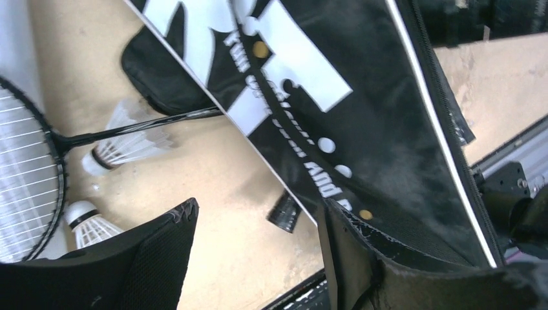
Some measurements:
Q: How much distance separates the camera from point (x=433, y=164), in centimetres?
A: From where the picture was taken, point (x=433, y=164) is about 18.0 centimetres away.
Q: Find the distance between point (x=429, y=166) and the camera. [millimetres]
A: Looking through the camera, point (x=429, y=166) is about 182 millimetres away.
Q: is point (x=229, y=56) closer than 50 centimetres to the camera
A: Yes.
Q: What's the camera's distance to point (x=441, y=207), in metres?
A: The camera sees point (x=441, y=207) at a depth of 0.189 metres.
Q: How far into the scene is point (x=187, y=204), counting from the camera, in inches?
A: Point (x=187, y=204) has a depth from the camera of 5.2 inches.
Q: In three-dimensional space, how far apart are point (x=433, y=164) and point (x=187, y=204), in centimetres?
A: Point (x=187, y=204) lies at a distance from point (x=433, y=164) of about 15.3 centimetres.
